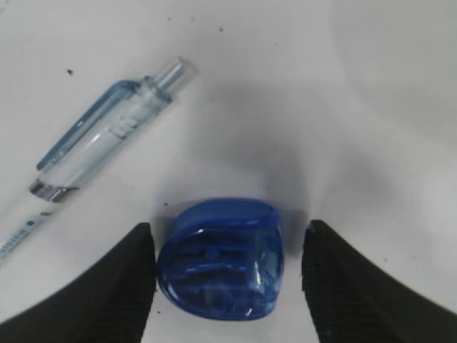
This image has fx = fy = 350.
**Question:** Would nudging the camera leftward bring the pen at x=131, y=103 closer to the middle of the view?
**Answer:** yes

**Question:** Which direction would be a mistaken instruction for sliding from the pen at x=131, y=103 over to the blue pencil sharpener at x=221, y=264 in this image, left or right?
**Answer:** left

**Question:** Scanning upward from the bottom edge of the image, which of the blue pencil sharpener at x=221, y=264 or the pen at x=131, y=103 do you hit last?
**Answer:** the pen

